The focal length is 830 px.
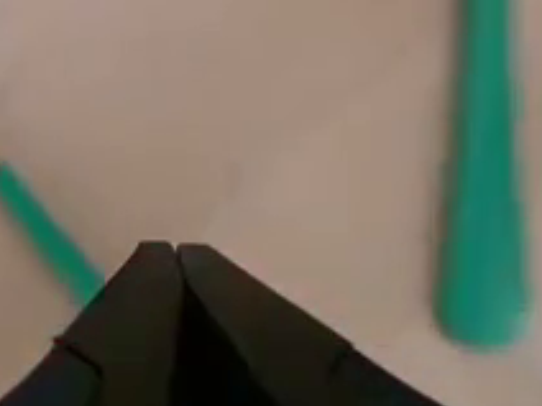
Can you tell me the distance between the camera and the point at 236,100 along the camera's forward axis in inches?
7.41

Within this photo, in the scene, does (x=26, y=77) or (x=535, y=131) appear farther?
(x=535, y=131)

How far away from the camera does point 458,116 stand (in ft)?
0.696

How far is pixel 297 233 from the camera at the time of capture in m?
0.196

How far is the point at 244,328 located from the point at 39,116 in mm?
103

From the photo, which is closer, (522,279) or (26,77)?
(26,77)

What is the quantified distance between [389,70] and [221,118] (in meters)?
0.044

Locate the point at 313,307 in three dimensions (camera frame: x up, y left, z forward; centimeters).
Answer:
(-2.4, -0.8, 19.9)

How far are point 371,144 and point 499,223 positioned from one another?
3.7 centimetres

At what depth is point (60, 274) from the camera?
0.171 m

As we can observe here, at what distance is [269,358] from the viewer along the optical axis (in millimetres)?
74

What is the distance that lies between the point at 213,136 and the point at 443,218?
61 mm

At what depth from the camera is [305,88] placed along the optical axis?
0.196m

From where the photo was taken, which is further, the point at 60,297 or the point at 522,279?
the point at 522,279

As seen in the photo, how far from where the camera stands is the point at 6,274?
0.167 meters

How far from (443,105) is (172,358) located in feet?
0.484

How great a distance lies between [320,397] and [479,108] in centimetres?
15.4

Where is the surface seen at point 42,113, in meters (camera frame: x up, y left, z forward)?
(0.019, 0.048, 0.169)

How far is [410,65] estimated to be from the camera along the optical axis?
0.207 m

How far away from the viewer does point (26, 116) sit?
0.549 feet

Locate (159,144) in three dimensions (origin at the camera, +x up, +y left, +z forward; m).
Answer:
(0.013, 0.024, 0.181)
